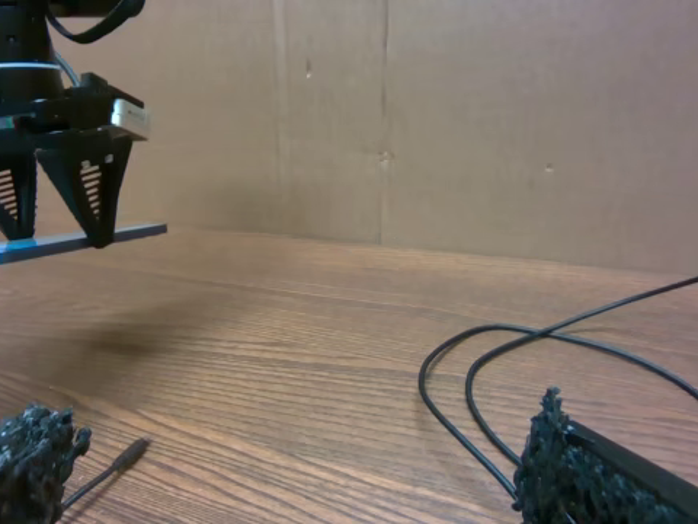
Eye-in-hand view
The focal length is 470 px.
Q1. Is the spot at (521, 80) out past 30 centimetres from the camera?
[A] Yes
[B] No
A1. [A] Yes

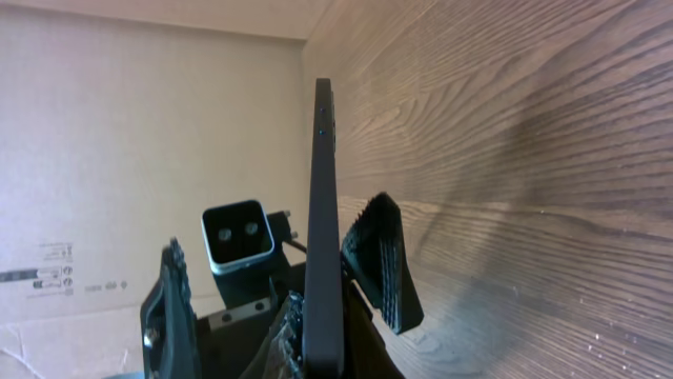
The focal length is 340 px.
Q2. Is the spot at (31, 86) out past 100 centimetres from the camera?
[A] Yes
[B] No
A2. [B] No

